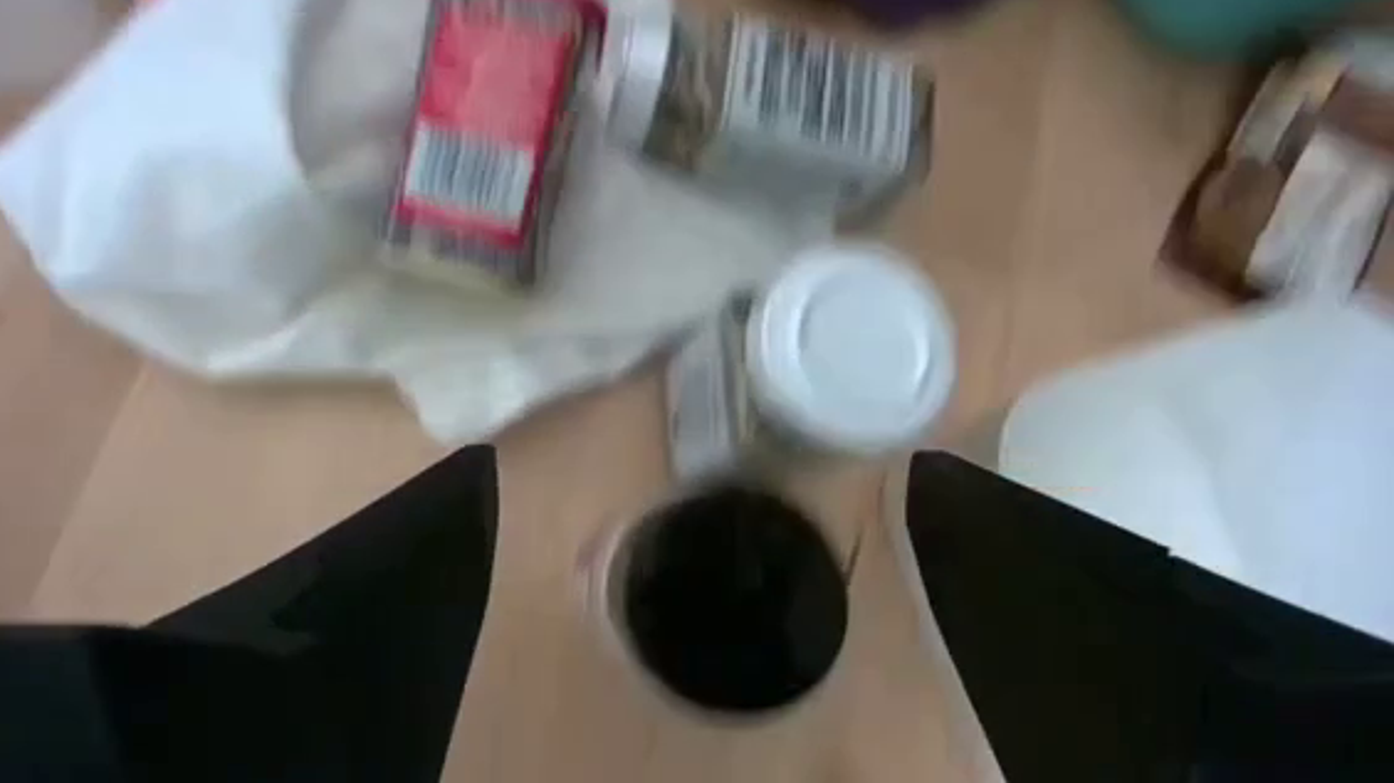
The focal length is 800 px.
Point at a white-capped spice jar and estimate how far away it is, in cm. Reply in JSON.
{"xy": [760, 104], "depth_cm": 25.7}
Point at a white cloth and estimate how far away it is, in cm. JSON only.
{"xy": [194, 176], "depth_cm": 20.7}
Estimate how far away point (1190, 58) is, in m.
0.35
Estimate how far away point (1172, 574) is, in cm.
6.9
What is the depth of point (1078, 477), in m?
0.29
